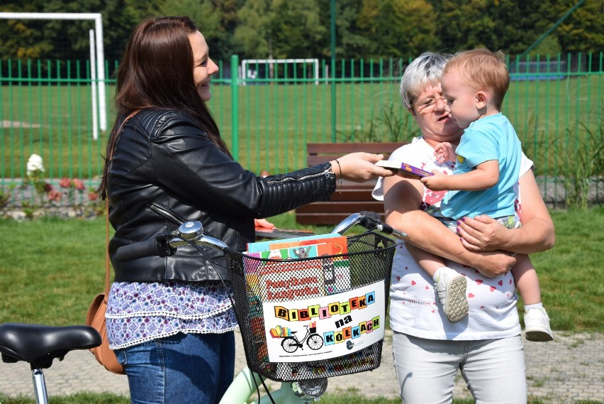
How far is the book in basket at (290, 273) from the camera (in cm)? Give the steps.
Edges: (245, 274), (348, 261)
Physical size ≈ 27.9 cm
Apparent size = sqrt((348 - 245)^2 + (274 - 261)^2) = 104 px
Focal length ≈ 770 px
Distance = focal length * physical size / apparent size = 770 * 27.9 / 104 = 206.6 cm
